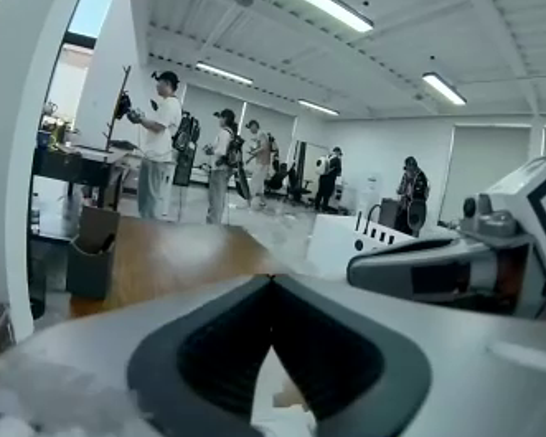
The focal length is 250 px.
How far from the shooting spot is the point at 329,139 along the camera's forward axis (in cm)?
455.2

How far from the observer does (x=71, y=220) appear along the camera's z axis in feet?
4.737

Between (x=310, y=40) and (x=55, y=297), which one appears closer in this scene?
(x=55, y=297)

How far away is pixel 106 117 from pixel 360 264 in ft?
18.579

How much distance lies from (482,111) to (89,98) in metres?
7.502

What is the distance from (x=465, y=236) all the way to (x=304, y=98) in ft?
15.141

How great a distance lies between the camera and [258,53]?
11.498 ft

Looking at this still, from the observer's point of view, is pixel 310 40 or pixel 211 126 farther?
pixel 211 126

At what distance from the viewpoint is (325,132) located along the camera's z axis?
454.5 cm

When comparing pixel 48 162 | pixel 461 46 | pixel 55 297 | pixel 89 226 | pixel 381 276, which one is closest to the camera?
pixel 381 276

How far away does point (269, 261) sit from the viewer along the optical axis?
33.11 inches

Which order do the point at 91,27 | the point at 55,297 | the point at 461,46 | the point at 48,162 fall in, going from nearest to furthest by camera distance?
the point at 48,162
the point at 55,297
the point at 461,46
the point at 91,27

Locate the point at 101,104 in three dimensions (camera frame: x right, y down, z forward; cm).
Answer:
(-354.6, -214.5, 407.4)

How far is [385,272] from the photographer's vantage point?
0.585 feet

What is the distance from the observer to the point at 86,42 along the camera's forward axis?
3.711 metres

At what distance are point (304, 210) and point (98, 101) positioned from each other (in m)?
4.714

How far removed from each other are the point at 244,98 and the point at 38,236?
3924 mm

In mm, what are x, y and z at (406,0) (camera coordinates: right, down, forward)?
(1338, -1968, 1622)

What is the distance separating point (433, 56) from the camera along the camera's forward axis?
2.506 metres

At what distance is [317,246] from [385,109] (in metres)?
3.574

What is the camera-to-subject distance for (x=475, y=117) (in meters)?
3.516

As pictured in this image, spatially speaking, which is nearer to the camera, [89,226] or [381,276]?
[381,276]

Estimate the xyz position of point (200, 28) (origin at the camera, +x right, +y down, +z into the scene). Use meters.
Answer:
(-1.120, -2.833, 2.961)
